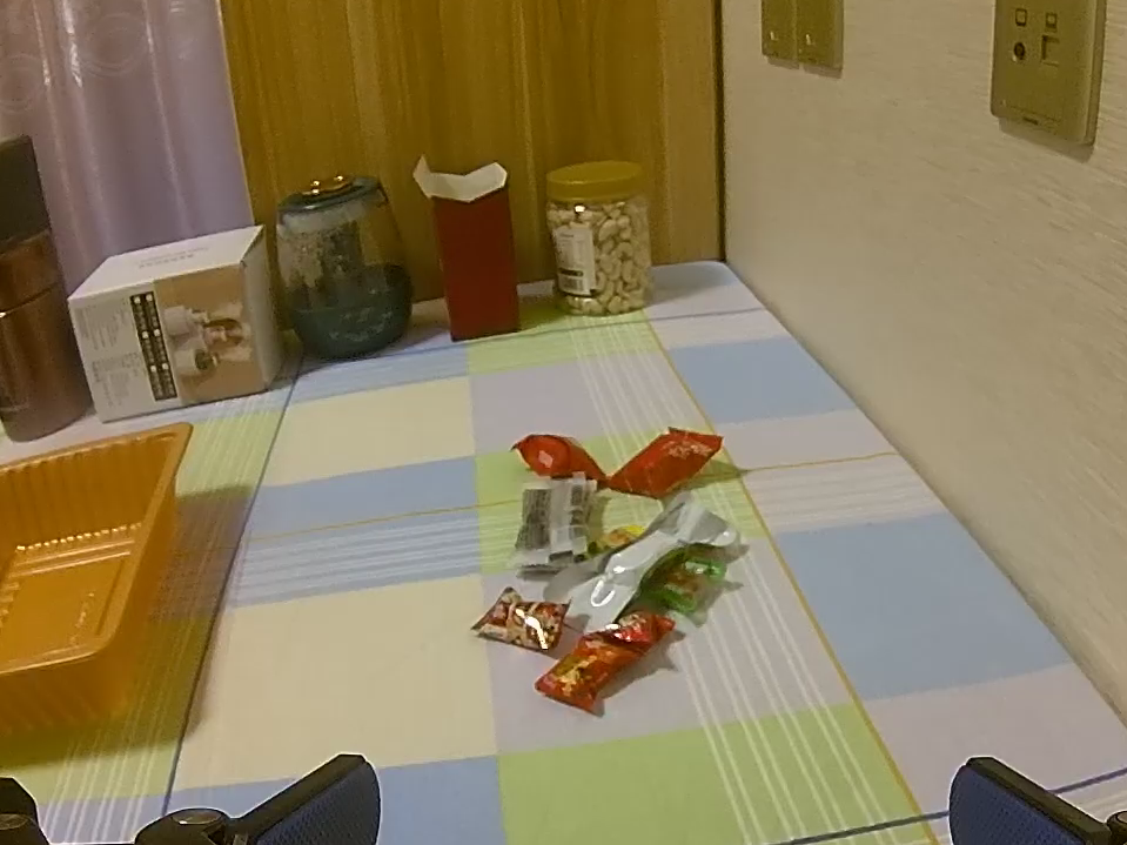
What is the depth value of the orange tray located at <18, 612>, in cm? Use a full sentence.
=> The z-distance from the camera to the orange tray located at <18, 612> is 50.0 cm.
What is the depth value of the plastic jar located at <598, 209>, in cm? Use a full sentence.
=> The z-distance from the camera to the plastic jar located at <598, 209> is 77.7 cm.
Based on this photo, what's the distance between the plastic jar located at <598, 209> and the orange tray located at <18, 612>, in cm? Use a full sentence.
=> The distance of the plastic jar located at <598, 209> from the orange tray located at <18, 612> is about 60.4 cm.
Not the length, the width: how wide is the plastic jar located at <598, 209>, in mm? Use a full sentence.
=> The width of the plastic jar located at <598, 209> is 91 mm.
